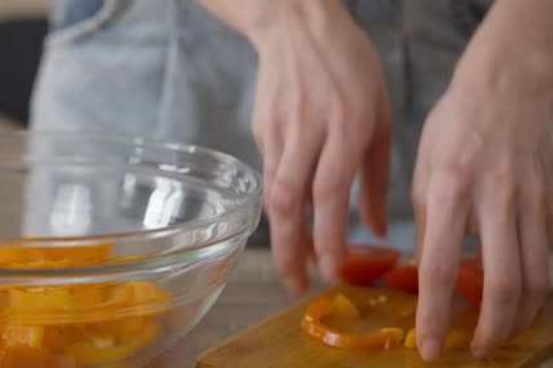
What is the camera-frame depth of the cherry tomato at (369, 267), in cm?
95.6
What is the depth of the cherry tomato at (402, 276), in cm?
94.3
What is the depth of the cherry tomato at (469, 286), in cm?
91.1
